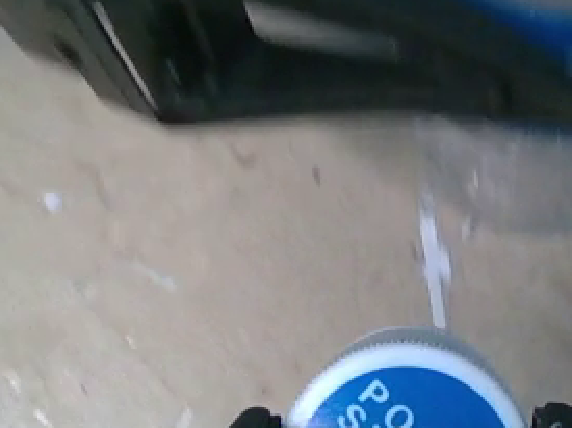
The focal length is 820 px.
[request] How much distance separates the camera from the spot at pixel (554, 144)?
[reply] 14.3 cm
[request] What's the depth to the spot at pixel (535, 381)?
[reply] 20.1 cm
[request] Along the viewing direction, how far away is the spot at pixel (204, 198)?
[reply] 23.4 cm
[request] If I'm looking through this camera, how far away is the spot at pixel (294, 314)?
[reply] 21.8 cm
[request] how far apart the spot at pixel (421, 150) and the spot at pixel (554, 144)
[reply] 8.4 cm
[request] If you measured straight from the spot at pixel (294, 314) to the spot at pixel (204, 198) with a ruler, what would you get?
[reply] 4.2 cm
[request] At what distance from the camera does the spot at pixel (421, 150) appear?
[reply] 22.6 cm
